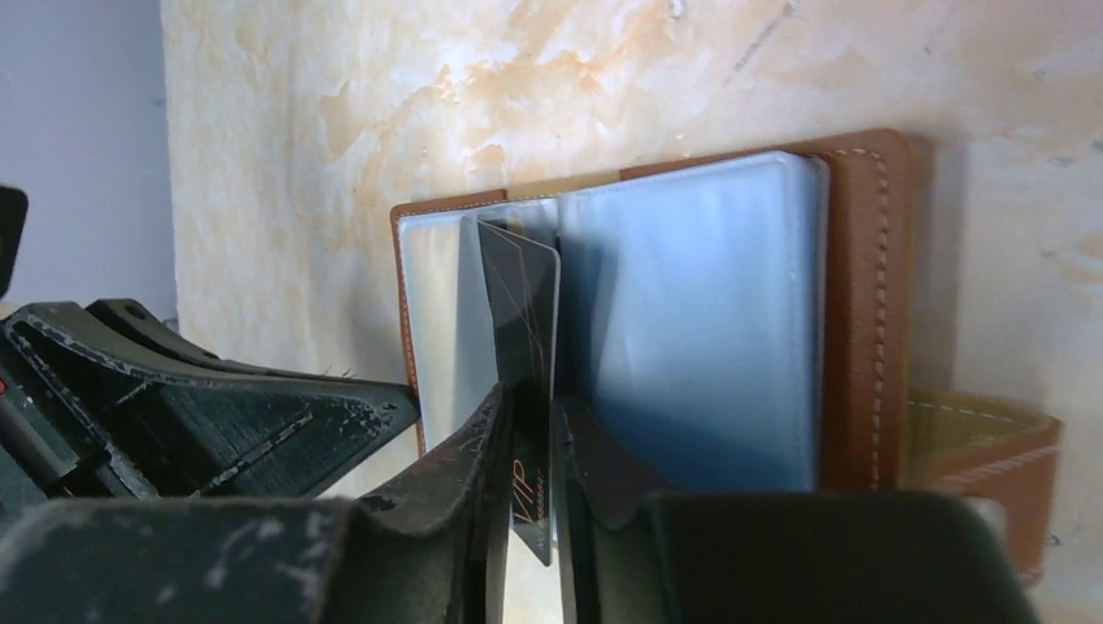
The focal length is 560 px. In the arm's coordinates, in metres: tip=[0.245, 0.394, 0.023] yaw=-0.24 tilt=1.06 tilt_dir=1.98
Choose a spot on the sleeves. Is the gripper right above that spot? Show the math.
Sleeves: at (701, 312)
Spot straight below the gripper: (564, 387)
Error right in the image ≈ 0.051 m
Error up in the image ≈ 0.026 m
Image right, in the arm's axes = (cos(yaw), sin(yaw)) = (cos(-0.24), sin(-0.24)) = (0.971, -0.238)
Image up, in the arm's axes = (-sin(yaw), cos(yaw)) = (0.238, 0.971)
Move = error right · image right + error up · image up = 0.051 · (0.971, -0.238) + 0.026 · (0.238, 0.971) = (0.056, 0.013) m
Target = tip + move = (0.245, 0.394) + (0.056, 0.013) = (0.301, 0.407) m
Distance to move = √(0.056² + 0.013²) = 0.057 m
Lined up (within 0.02 m)? 0.057 ≥ 0.02, so no
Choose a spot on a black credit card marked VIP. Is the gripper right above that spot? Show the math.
Black credit card marked VIP: at (520, 299)
Spot straight below the gripper: (564, 387)
Error right in the image ≈ 0.004 m
Error up in the image ≈ 0.026 m
Image right, in the arm's axes = (cos(yaw), sin(yaw)) = (cos(-0.24), sin(-0.24)) = (0.971, -0.238)
Image up, in the arm's axes = (-sin(yaw), cos(yaw)) = (0.238, 0.971)
Move = error right · image right + error up · image up = 0.004 · (0.971, -0.238) + 0.026 · (0.238, 0.971) = (0.010, 0.024) m
Target = tip + move = (0.245, 0.394) + (0.010, 0.024) = (0.255, 0.418) m
Distance to move = √(0.010² + 0.024²) = 0.026 m
Lined up (within 0.02 m)? 0.026 ≥ 0.02, so no
